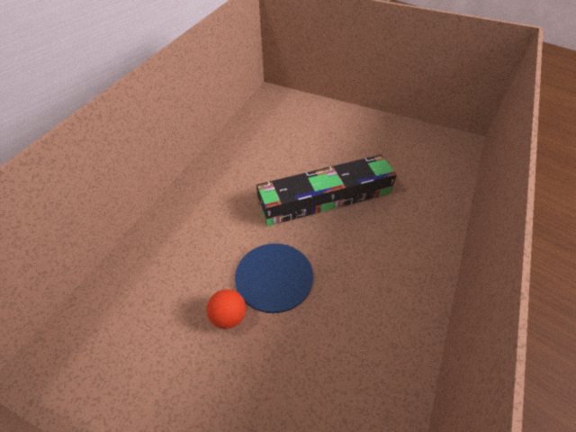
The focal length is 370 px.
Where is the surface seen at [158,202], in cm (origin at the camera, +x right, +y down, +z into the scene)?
(-17.5, -1.9, 50.5)

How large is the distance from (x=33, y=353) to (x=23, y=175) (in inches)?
7.24

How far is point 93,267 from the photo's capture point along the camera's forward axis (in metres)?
0.44

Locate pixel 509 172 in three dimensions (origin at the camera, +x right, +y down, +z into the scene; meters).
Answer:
(0.214, -0.042, 0.359)

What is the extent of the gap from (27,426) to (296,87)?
0.59m

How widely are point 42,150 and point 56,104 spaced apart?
0.41 metres

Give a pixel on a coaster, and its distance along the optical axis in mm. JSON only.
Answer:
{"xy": [274, 278], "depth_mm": 424}

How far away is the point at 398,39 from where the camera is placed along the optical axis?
53.9cm

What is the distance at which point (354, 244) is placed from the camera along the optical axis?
45.8 centimetres

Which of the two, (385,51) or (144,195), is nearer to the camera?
(144,195)

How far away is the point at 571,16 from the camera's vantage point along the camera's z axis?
0.74m

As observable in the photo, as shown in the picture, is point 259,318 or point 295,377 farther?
point 259,318

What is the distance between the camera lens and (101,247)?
1.442 ft

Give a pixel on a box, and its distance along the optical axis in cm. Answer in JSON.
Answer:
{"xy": [325, 189], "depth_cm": 46.6}

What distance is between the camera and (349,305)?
407 millimetres

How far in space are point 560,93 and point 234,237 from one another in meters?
0.64

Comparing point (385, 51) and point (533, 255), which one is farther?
point (385, 51)

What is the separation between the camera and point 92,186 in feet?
1.30

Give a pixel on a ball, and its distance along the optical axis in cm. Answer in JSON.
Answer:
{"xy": [226, 309], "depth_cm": 36.5}

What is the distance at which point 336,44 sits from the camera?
1.915ft
